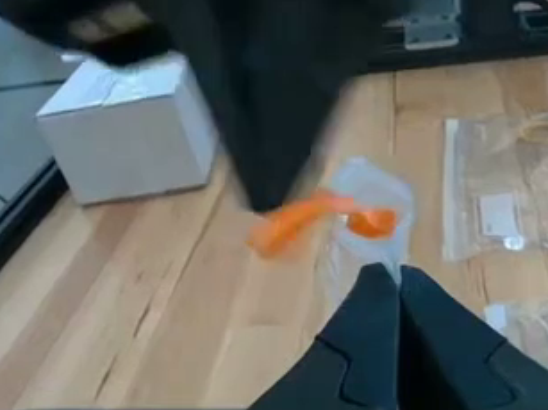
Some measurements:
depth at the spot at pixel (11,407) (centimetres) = 31.8
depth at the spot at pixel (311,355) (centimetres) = 7.0
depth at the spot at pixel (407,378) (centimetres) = 8.4
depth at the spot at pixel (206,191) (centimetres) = 44.8
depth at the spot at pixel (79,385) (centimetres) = 31.8
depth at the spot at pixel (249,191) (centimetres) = 15.3
